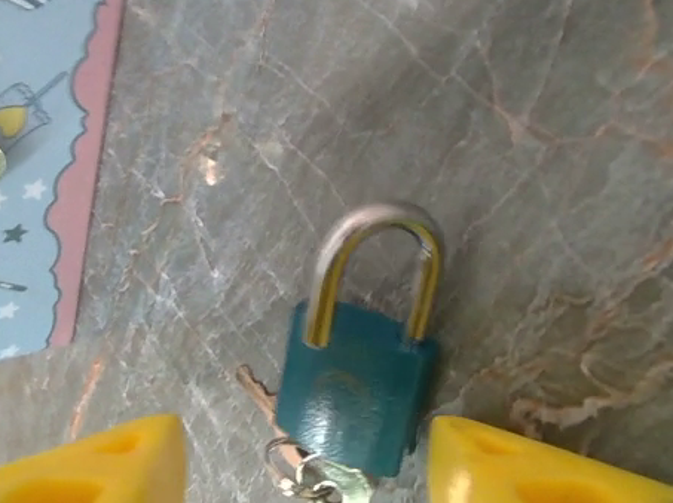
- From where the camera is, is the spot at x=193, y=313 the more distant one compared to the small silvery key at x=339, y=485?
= Yep
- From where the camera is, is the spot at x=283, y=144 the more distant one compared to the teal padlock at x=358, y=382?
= Yep
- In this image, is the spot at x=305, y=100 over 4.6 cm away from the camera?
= Yep
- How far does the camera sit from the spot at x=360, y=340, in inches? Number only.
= 3.8
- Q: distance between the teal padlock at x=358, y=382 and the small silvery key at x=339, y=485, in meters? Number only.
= 0.026
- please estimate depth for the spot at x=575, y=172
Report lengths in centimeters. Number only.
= 7.8
